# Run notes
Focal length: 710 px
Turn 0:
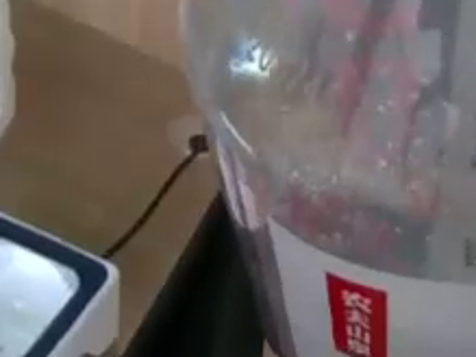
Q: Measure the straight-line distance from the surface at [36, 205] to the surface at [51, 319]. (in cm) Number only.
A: 15.5
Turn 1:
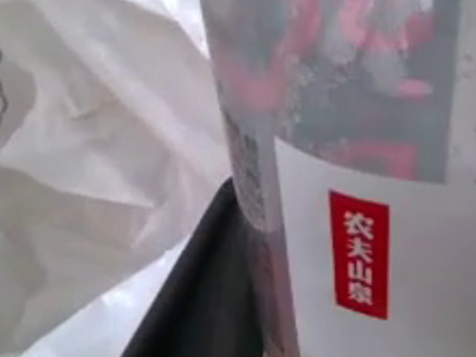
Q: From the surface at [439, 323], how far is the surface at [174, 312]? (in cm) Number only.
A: 3.3
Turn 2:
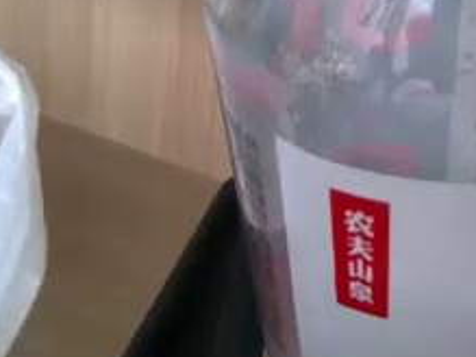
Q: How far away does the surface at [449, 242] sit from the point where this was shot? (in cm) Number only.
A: 6.9
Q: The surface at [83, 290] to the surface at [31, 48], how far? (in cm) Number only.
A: 21.2
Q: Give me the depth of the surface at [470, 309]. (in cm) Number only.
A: 7.4
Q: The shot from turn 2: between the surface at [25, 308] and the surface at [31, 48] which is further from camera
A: surface at [31, 48]
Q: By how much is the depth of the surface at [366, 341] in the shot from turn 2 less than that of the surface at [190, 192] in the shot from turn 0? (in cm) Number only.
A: 47.0
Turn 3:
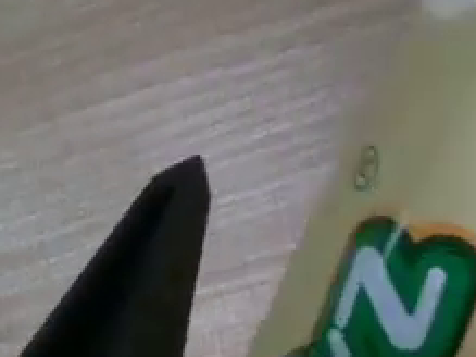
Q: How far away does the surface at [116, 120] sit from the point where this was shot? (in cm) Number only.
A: 22.7
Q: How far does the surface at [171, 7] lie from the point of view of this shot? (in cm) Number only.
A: 21.7
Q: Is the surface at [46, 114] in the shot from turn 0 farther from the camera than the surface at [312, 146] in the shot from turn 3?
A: Yes
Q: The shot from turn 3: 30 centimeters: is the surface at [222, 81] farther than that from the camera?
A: No
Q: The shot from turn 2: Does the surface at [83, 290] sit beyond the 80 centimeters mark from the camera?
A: No
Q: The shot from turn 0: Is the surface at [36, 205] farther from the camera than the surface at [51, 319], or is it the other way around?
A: surface at [36, 205]
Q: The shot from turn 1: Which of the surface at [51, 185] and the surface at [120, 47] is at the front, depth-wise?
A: surface at [120, 47]
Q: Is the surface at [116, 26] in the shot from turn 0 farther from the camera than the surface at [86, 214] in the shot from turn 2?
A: Yes
